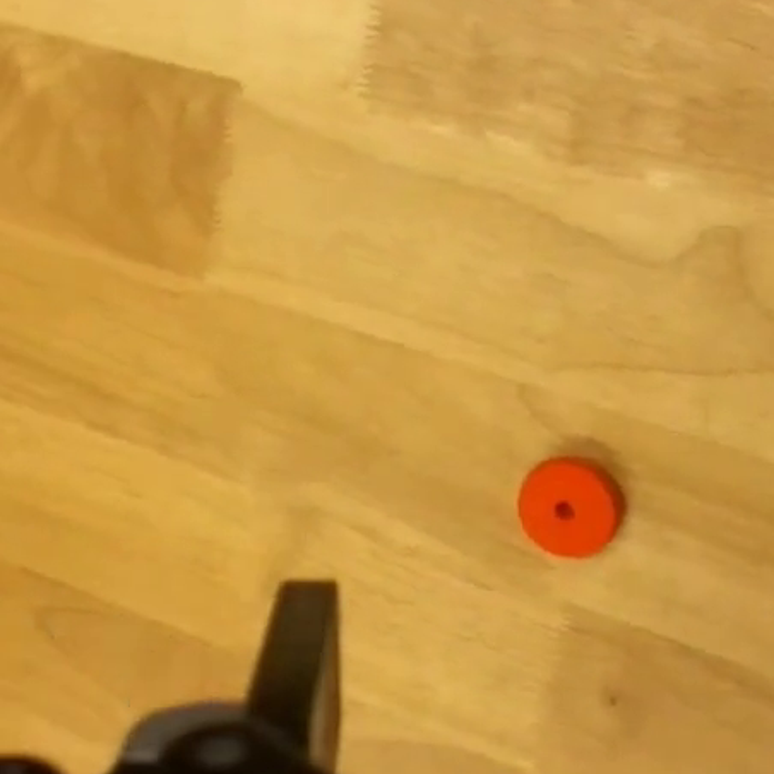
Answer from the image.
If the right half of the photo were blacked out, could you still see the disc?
No
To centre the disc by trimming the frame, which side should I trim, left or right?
Left
